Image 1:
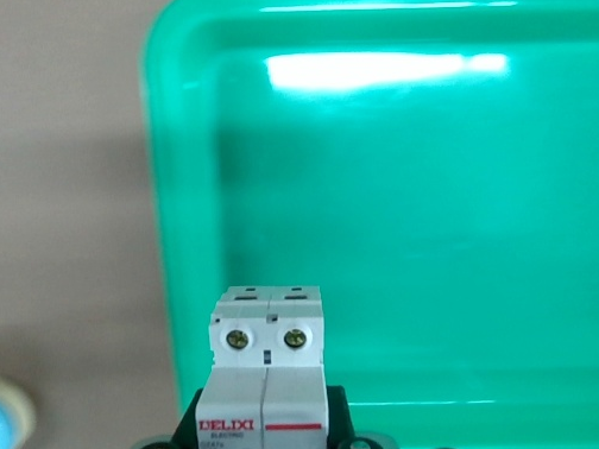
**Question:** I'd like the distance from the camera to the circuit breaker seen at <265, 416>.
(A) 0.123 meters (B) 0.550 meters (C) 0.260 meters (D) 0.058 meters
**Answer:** A

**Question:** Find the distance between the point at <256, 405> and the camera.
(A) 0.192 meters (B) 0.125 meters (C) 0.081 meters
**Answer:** B

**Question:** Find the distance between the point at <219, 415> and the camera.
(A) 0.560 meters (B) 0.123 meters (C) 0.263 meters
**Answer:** B

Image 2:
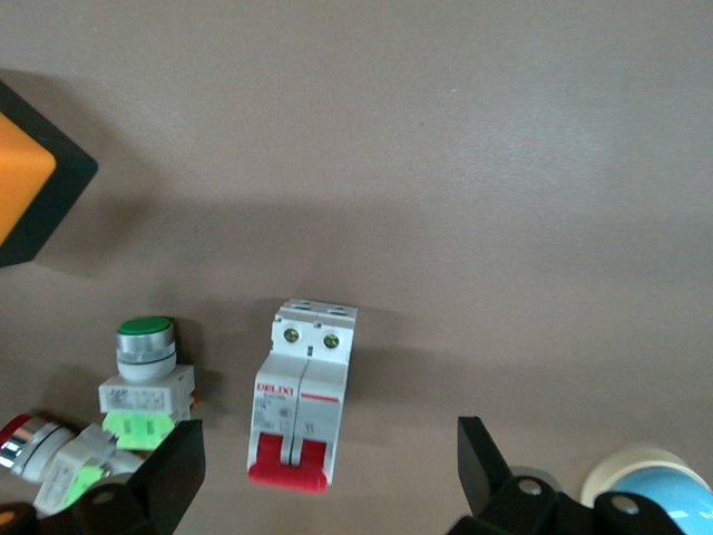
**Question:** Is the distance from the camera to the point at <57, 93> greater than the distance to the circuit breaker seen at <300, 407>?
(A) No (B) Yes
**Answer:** B

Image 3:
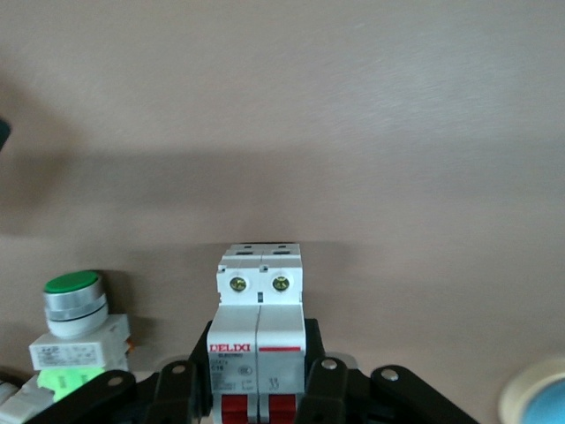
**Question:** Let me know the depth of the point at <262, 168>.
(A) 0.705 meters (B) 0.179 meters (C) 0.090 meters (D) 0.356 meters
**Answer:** B

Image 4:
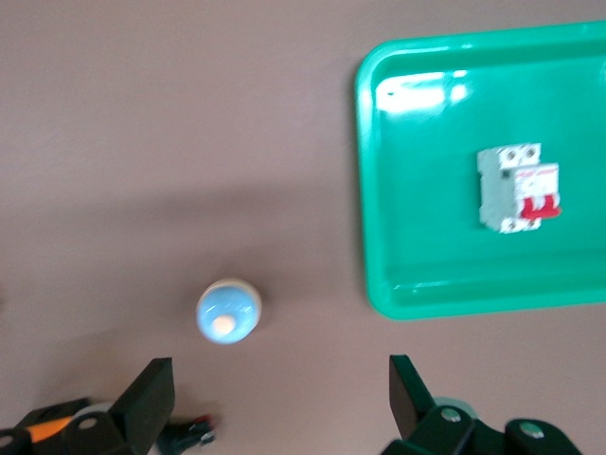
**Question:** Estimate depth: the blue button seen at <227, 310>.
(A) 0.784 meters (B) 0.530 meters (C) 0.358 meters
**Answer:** C

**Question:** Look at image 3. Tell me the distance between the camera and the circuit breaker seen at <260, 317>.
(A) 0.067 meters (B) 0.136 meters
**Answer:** B

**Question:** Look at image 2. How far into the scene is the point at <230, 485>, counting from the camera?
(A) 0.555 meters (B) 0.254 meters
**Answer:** B

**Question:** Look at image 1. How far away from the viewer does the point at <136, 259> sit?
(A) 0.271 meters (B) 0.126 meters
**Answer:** A

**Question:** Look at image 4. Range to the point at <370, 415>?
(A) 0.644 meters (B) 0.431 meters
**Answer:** B

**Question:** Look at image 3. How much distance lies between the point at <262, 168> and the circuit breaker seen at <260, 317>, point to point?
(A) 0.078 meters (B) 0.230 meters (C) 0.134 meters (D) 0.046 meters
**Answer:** A

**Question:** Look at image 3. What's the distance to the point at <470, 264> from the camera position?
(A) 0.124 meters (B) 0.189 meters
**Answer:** B

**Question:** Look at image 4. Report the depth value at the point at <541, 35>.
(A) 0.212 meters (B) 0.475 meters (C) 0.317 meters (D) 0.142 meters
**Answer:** C

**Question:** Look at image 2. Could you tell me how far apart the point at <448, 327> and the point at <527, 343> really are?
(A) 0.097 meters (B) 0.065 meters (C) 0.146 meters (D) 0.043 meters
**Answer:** D

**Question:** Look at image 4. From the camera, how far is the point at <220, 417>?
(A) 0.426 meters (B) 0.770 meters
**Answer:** A

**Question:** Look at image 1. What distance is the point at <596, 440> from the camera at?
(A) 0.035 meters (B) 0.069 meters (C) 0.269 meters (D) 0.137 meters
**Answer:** C

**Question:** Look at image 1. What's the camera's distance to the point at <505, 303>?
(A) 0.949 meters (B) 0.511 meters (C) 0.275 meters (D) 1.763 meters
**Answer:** C

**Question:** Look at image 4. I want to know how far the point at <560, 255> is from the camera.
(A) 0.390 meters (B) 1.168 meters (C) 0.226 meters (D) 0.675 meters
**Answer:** A

